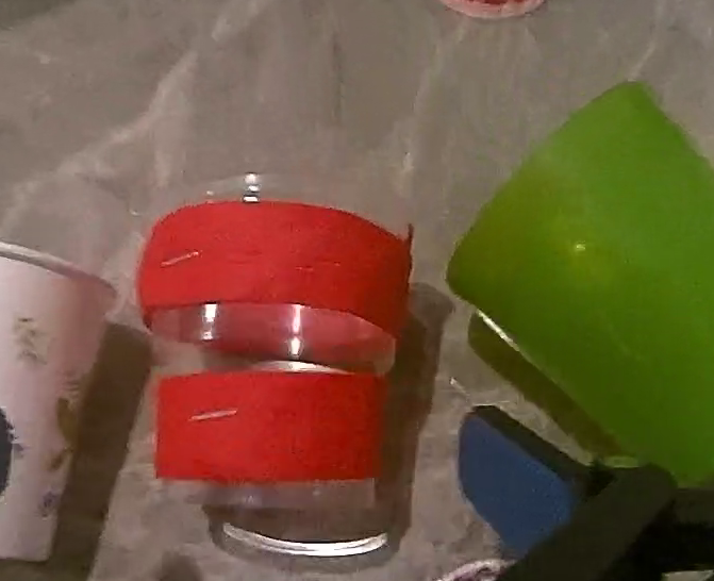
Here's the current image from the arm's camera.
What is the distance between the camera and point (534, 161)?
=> 14.4cm.
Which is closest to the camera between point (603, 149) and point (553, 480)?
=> Point (553, 480) is nearer the lens.
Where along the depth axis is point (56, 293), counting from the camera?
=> Estimated at 18.4cm.
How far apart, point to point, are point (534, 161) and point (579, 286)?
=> That's roughly 2.8cm.
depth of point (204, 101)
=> 25.8cm.
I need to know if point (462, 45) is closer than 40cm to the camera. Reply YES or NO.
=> YES
